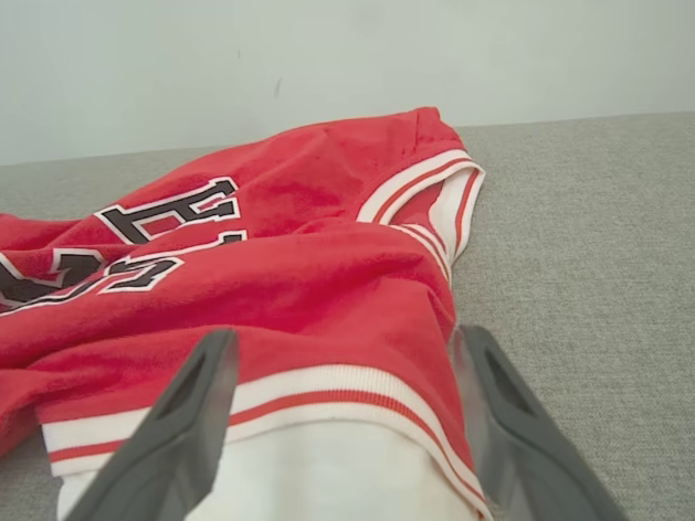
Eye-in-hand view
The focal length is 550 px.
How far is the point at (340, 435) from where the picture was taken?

around 0.146 m

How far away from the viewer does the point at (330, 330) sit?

around 0.179 m

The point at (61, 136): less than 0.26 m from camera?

no

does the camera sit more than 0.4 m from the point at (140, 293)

no

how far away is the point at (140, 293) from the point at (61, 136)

around 0.539 m

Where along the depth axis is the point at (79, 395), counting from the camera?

around 0.182 m

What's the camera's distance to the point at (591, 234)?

around 0.260 m

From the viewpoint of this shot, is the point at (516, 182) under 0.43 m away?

yes

